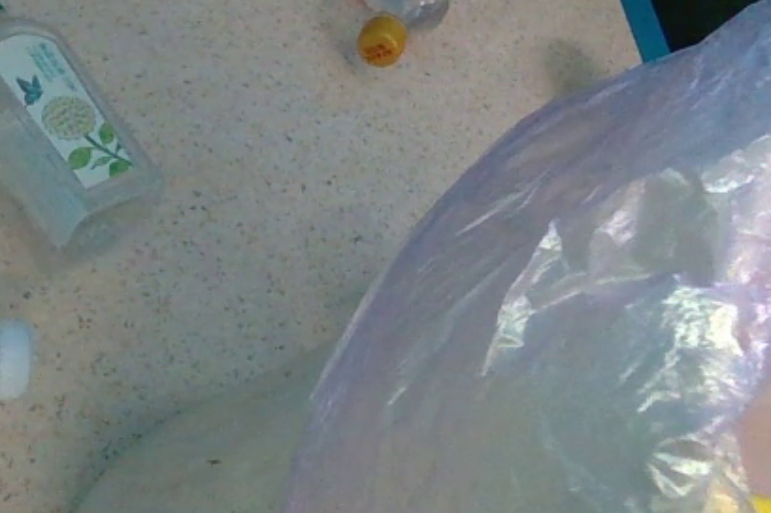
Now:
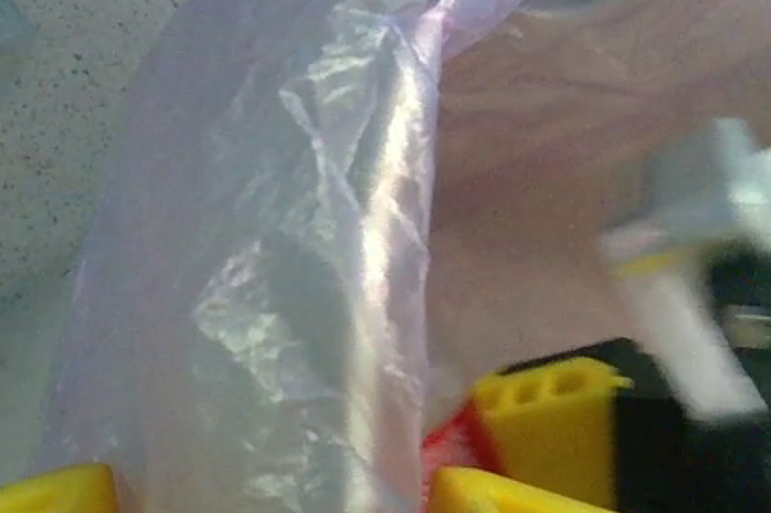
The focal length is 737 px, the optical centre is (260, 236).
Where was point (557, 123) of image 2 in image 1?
hidden
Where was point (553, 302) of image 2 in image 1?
hidden
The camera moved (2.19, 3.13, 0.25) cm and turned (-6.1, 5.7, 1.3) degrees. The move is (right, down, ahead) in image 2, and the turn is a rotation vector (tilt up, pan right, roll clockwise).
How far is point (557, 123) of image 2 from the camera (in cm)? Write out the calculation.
Same point in image 1: hidden, so can't triangulate
Depth ≈ 23.9 cm
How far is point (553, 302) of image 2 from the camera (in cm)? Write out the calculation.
Same point in image 1: hidden, so can't triangulate
Depth ≈ 29.9 cm
